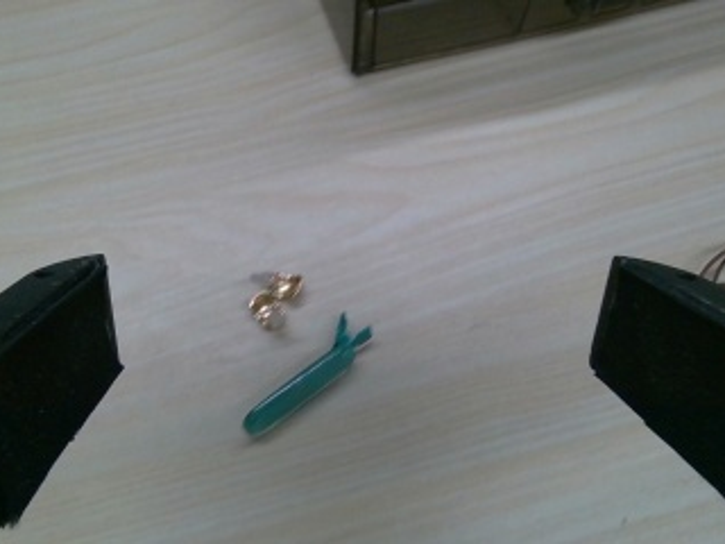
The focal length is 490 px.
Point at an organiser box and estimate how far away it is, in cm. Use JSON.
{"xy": [472, 28], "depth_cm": 22.1}
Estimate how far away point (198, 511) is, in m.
0.159
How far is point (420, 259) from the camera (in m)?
0.192
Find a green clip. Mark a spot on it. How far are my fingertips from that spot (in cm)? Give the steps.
Where the fingertips would meet: pixel (364, 300), depth ≈ 11.2 cm
Green clip: pixel (306, 379), depth ≈ 16.6 cm
Forward = object depth − fingertip depth = 16.6 − 11.2 = 5.4 cm
Right of the fingertips ≈ -1.4 cm
Down from the fingertips ≈ 3.0 cm
Total distance = √(forward² + right² + down²) = √(5.4² + (-1.4)² + 3.0²) = 6.3 cm
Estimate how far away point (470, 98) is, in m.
0.222
